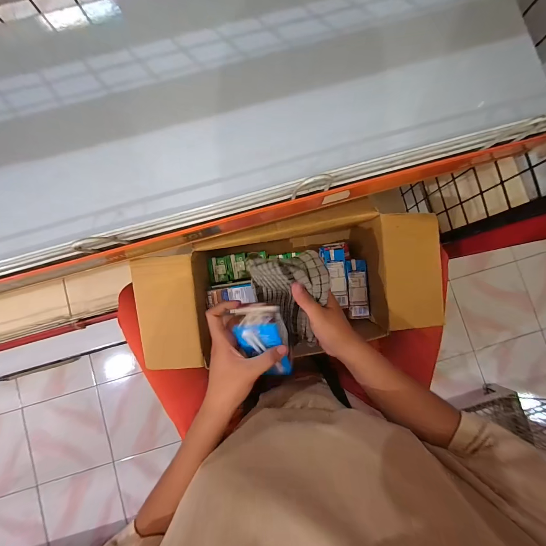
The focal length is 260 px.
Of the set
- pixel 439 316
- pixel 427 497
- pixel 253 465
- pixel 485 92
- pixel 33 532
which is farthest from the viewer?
pixel 33 532

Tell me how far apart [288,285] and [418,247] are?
0.243m

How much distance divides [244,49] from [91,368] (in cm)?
120.8

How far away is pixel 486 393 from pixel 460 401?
9.8cm

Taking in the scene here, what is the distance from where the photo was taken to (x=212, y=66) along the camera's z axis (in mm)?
308

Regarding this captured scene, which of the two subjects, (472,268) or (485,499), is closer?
(485,499)

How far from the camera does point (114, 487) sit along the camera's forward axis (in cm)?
96.8

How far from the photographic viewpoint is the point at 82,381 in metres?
1.042

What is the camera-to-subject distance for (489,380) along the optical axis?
102.5cm

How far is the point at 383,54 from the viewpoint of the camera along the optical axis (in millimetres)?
305

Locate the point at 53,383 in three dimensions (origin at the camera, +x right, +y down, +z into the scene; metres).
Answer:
(-0.883, 0.446, 1.040)

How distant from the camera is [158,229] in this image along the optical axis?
29.8 centimetres

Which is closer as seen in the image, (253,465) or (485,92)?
(253,465)

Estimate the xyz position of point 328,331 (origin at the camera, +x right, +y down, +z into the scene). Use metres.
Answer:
(0.069, 0.072, 0.322)

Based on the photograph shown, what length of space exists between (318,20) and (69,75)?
311 mm

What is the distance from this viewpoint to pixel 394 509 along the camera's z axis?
0.650 feet

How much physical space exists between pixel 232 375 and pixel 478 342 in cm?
114.2

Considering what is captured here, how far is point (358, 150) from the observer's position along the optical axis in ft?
0.996

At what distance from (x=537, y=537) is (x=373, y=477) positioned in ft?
0.361

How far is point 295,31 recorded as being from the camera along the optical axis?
0.314 metres

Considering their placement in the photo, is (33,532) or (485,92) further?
(33,532)

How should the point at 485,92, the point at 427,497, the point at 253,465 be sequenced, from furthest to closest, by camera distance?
the point at 485,92 > the point at 253,465 > the point at 427,497

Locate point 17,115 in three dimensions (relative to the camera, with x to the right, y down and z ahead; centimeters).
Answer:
(-30.2, -18.7, 30.6)
